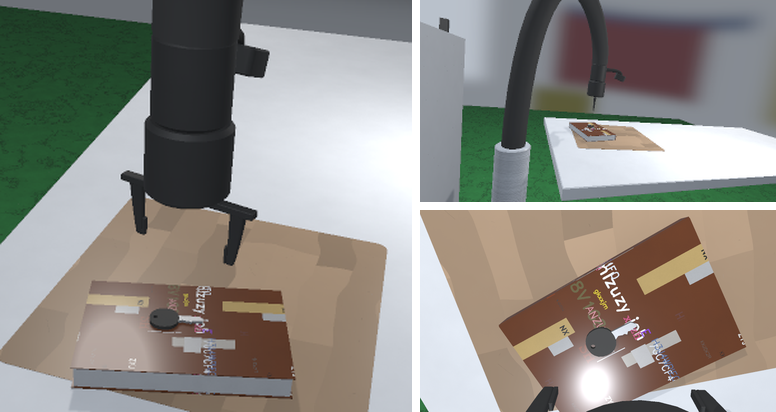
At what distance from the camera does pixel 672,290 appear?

8.0 in

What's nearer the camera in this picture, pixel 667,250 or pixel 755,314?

pixel 667,250

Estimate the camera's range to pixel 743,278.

8.7 in

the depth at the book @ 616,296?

8.1 in

